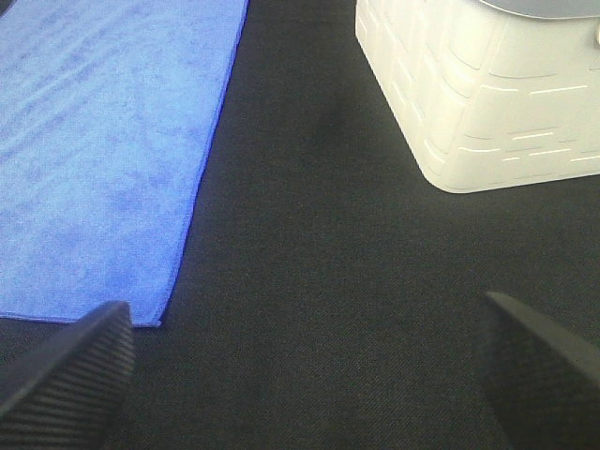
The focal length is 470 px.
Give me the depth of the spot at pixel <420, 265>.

39.9cm

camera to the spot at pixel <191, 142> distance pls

47.7cm

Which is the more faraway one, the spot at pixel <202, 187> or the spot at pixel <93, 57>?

The spot at pixel <93, 57>

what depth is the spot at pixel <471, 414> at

32.8cm

